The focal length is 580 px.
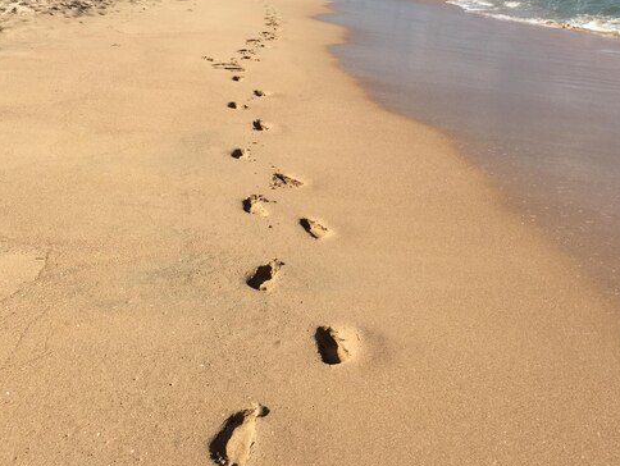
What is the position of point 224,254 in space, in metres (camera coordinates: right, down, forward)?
(-0.40, 0.10, 2.72)

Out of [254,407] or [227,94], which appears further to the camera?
[227,94]

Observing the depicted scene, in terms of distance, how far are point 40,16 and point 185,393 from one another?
27.4ft

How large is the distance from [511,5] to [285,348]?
1745 centimetres

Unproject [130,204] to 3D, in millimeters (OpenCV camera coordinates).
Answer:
(-961, -155, 3105)

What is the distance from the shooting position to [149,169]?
3.55 metres

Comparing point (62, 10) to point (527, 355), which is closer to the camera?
point (527, 355)

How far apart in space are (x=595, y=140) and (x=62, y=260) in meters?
4.16

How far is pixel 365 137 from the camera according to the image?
467cm

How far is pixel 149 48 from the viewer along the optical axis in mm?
7307

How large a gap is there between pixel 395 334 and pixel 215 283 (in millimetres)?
789

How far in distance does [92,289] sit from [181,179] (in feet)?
3.99

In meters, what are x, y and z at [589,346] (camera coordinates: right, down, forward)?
(1.11, 0.45, 2.30)

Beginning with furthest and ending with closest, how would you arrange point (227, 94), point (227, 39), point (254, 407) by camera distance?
point (227, 39)
point (227, 94)
point (254, 407)

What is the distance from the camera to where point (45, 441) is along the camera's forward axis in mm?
1684

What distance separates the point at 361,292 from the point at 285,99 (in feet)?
11.3

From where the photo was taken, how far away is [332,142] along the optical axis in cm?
448

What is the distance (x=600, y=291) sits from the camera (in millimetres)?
2685

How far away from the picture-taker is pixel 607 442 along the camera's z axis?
1828 millimetres

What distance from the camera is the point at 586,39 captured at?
10929 mm

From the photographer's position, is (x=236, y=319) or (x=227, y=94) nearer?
(x=236, y=319)

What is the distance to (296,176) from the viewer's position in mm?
3768

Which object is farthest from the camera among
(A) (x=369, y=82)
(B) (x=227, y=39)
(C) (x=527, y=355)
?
(B) (x=227, y=39)
